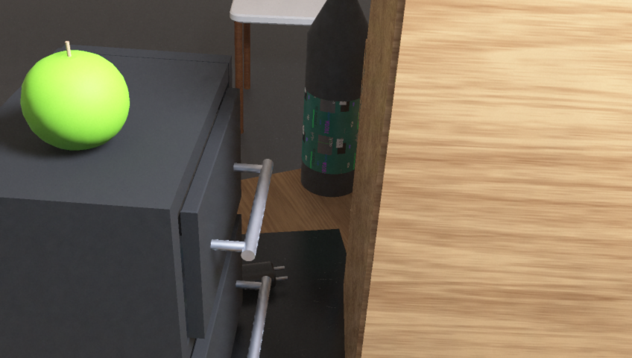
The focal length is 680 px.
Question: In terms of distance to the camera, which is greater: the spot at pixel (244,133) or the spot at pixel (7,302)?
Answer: the spot at pixel (244,133)

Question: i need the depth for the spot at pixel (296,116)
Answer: approx. 265 cm

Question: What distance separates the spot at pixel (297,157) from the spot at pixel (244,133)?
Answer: approx. 26 cm

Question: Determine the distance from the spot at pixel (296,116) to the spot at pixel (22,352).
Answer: approx. 218 cm

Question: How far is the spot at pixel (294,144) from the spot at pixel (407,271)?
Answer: approx. 195 cm

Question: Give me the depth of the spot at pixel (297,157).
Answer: approx. 239 cm

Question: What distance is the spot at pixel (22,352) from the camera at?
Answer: approx. 51 cm

